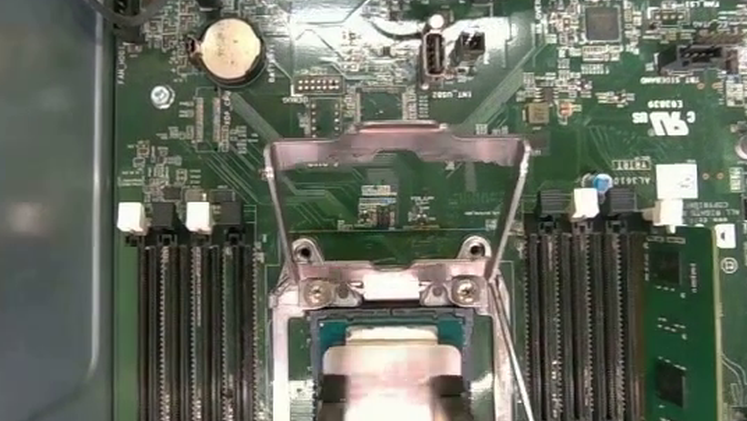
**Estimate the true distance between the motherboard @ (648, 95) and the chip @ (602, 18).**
Approx. 3.0 cm.

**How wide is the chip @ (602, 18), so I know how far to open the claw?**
Approx. 1.2 cm.

